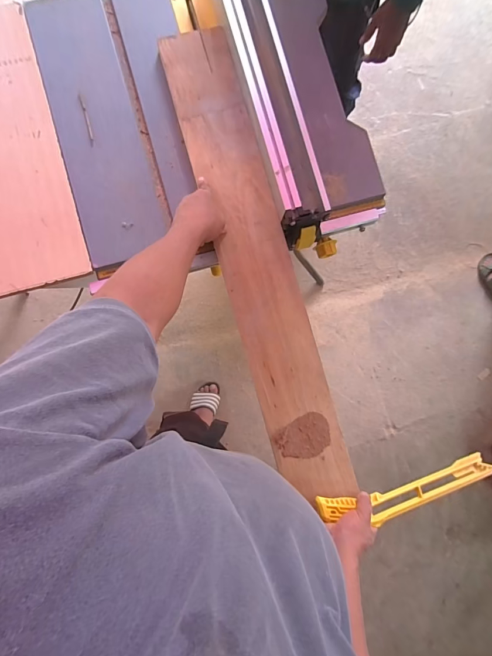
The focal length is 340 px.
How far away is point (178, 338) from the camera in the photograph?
143.8 centimetres

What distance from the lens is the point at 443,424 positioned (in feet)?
4.341

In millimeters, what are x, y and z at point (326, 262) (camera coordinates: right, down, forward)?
(358, -293, 1495)

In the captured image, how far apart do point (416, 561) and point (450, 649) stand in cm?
32.0

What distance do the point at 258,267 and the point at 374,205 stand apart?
281 millimetres

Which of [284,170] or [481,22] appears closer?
[284,170]

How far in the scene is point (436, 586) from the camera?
1.248 m

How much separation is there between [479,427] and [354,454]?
1.682ft

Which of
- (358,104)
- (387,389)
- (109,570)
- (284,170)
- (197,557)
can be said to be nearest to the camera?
(109,570)

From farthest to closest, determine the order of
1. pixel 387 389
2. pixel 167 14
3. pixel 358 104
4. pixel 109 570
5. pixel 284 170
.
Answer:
pixel 358 104 > pixel 387 389 > pixel 167 14 > pixel 284 170 > pixel 109 570

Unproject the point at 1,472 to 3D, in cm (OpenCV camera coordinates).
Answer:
(-10.7, 6.3, 14.7)

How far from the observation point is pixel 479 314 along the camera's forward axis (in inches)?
56.13

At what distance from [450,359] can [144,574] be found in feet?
4.982

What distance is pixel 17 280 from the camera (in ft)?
2.032

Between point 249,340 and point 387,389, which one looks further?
point 387,389

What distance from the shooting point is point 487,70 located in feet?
4.923

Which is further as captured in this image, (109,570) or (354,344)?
(354,344)

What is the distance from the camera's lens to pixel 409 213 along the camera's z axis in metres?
1.517

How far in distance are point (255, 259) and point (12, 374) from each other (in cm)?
48.1

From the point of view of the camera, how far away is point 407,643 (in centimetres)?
121.9

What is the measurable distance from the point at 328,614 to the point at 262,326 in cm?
42.0

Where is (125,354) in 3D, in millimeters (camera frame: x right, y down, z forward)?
(-104, 23, 289)

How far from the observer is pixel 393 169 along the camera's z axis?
1535 millimetres
